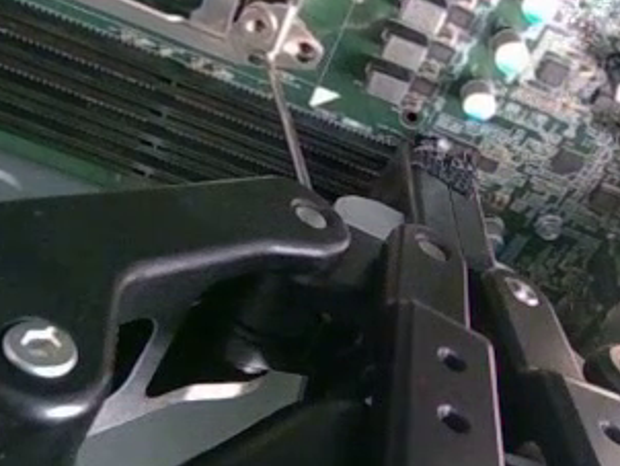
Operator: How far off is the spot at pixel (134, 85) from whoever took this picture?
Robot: 21.2 cm
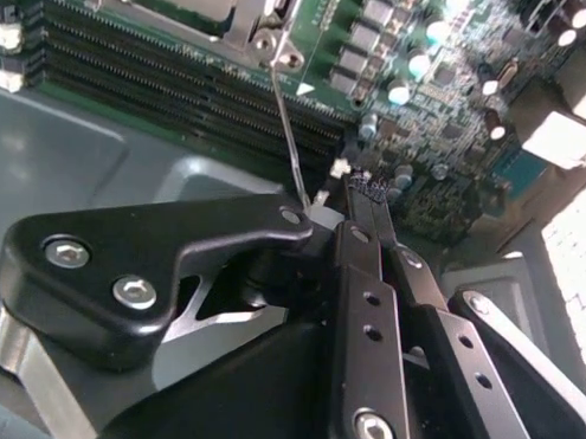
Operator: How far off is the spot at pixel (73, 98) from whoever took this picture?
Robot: 21.9 cm
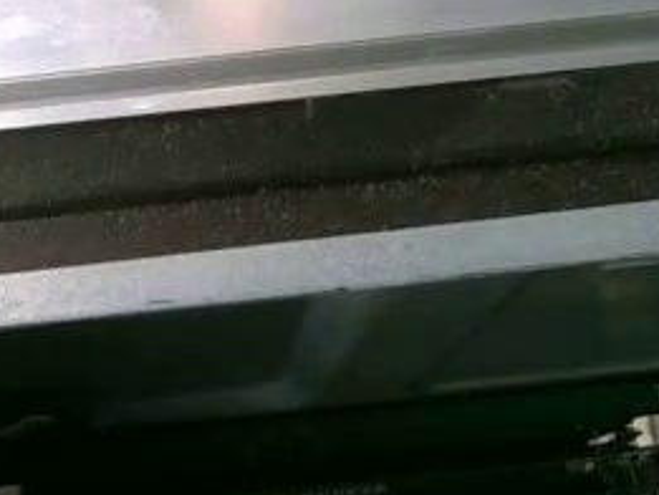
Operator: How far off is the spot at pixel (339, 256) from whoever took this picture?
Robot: 9.2 cm
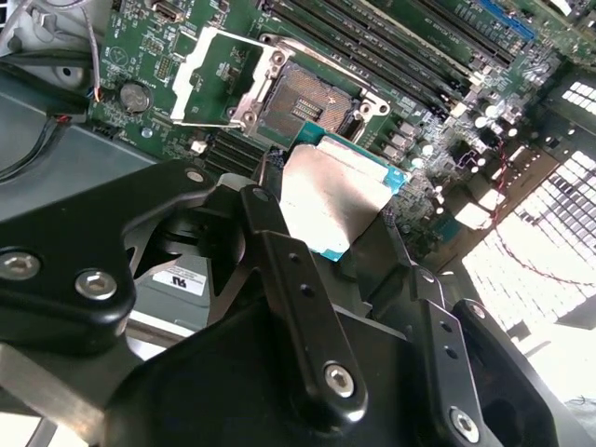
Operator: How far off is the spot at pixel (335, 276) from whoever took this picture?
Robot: 30.4 cm
